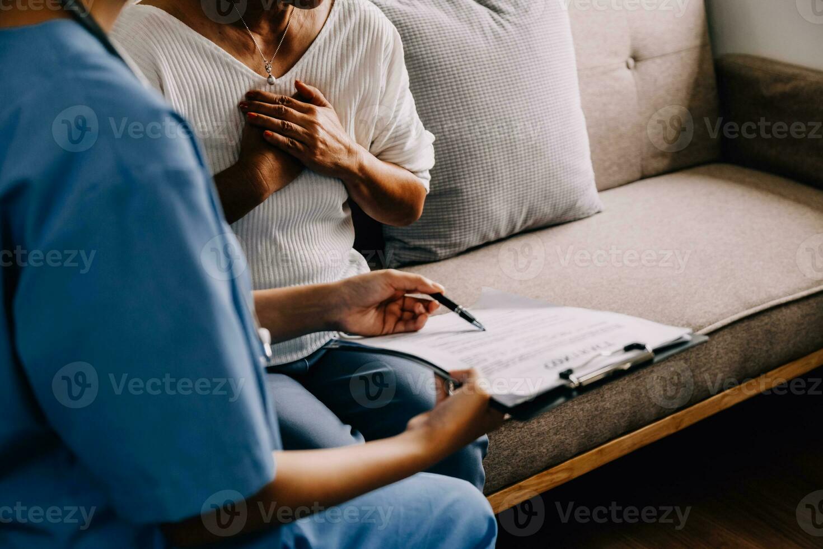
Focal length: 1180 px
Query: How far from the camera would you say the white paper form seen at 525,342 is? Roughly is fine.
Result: 39 inches
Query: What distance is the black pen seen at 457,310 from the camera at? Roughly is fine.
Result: 43 inches
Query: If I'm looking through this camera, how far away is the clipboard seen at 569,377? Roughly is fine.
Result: 35 inches
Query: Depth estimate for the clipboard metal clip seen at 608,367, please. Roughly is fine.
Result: 36 inches
